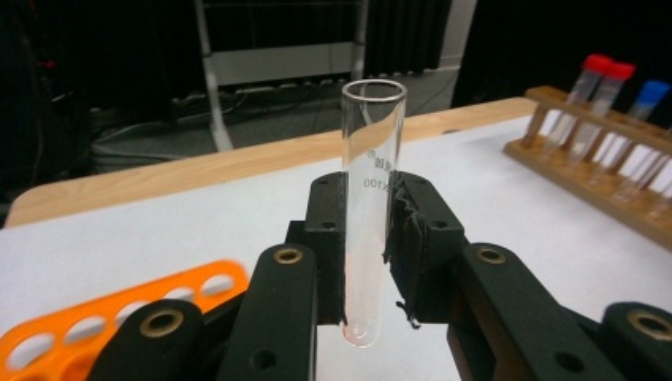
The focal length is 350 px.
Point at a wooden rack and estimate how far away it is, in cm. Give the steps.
Pixel: (572, 177)
Opposite edges: (583, 198), (624, 126)
Apparent size = √((624 - 583)² + (198 - 126)²) = 83 px
Real size ≈ 8.2 cm
Depth = focal length × real size / apparent size = 350 × 8.2 / 83 = 34.6 cm
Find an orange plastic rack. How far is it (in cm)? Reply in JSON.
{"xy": [30, 343], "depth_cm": 18.0}
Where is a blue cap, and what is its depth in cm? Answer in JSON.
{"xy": [653, 89], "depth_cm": 30.2}
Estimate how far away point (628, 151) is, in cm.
36.9
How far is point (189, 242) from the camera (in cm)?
29.3
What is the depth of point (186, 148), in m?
1.60
